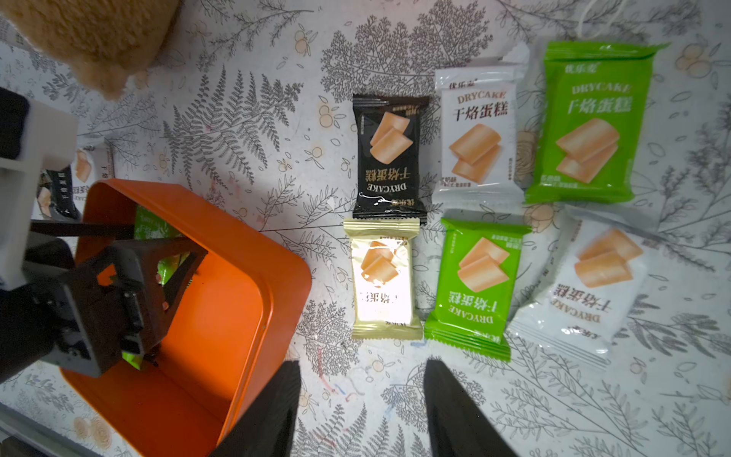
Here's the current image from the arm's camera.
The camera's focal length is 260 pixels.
What's the depth of the surface at (202, 276) in this frame? Measure in centimetres. Digits only. -> 25.0
Distance of the surface at (271, 399) from the lens? Measure in centimetres. Digits only. -> 7.2
Determine whether the surface at (431, 306) is positioned at a distance of less than 40 cm from the camera. Write 1 for yes and 0 for no. -> 1
Can you measure the surface at (271, 399) to the surface at (119, 196)? Measure in centimetres. Digits only. -> 24.9
How far does the surface at (431, 306) sit from the surface at (202, 276)? Measure in centimetres. Digits only. -> 21.6
nearer the camera? the surface at (326, 76) or the surface at (126, 294) -> surface at (126, 294)
the depth at the surface at (119, 196)? Measure in centimetres. Digits only. -> 22.3
